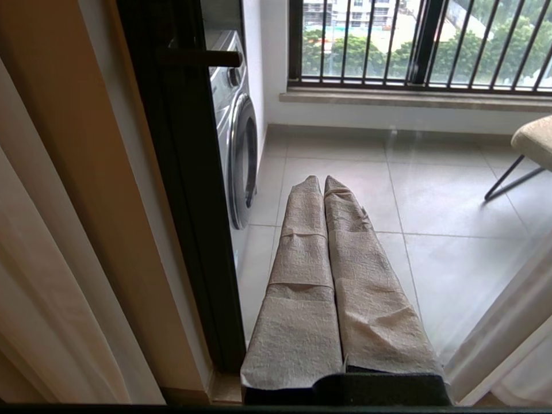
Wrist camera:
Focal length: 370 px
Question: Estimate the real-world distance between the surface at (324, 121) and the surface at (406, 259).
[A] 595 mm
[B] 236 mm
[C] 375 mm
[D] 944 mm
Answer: [D]

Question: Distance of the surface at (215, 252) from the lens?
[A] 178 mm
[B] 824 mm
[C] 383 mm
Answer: [B]

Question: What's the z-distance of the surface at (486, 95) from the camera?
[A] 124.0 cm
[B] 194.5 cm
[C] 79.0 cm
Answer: [B]

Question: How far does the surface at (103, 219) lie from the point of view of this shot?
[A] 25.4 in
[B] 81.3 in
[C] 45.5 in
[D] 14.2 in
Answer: [A]

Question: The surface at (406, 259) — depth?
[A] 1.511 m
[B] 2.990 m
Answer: [A]

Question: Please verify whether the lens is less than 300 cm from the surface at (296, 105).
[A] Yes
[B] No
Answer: [A]

